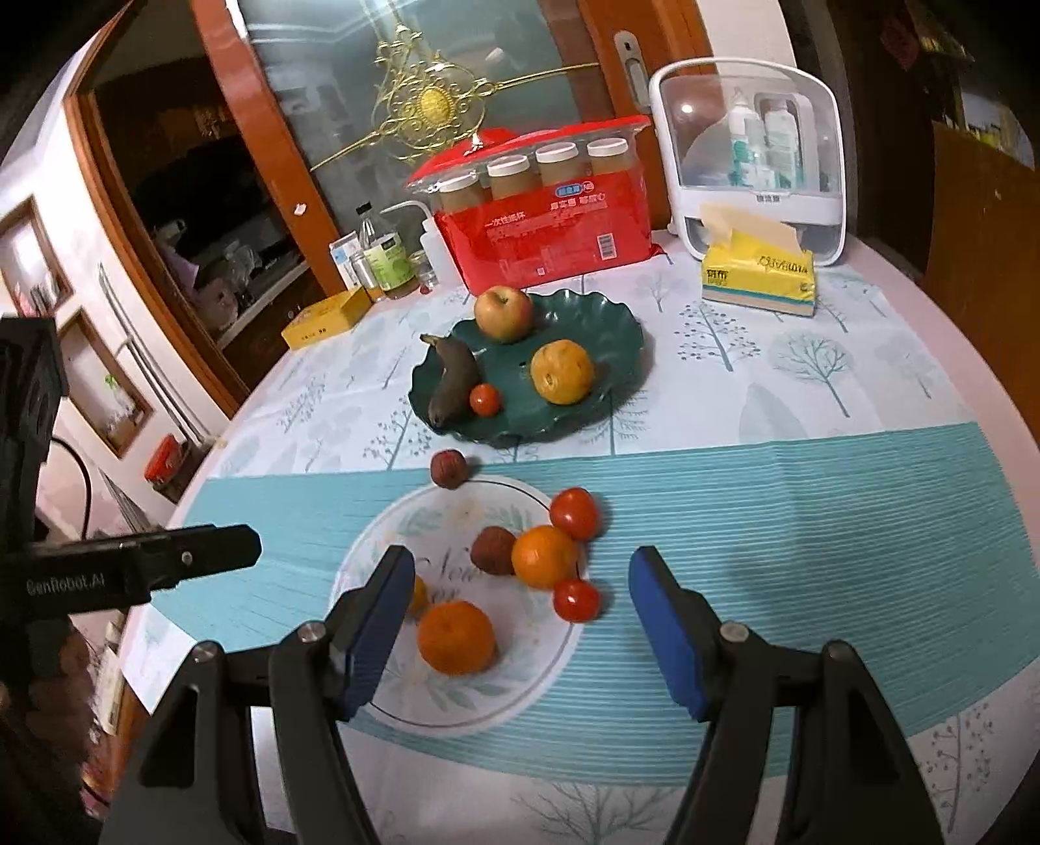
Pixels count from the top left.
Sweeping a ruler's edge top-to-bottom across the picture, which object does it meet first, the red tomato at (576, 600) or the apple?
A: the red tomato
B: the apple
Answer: B
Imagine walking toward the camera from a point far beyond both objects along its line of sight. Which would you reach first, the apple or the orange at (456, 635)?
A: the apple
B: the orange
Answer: A
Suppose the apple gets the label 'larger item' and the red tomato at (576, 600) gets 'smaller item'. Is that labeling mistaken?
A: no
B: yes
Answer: A
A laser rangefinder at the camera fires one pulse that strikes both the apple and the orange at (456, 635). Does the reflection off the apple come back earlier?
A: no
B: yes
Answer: A
